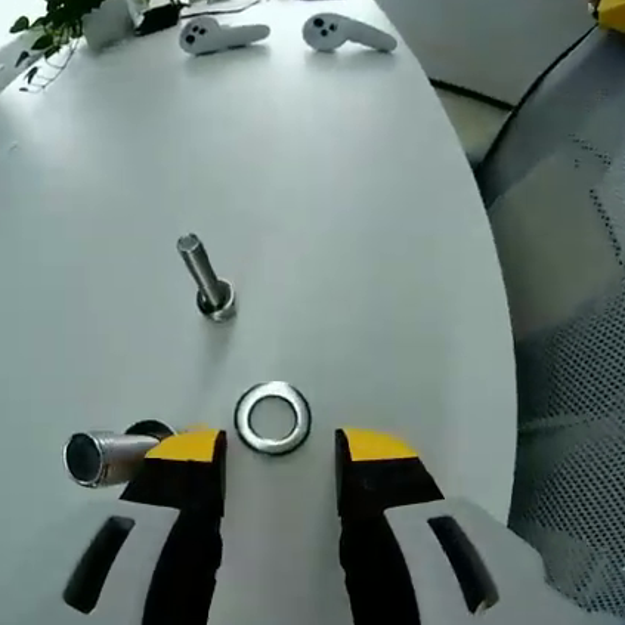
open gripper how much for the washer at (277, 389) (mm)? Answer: 36 millimeters.
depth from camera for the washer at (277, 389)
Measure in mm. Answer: 146 millimeters.
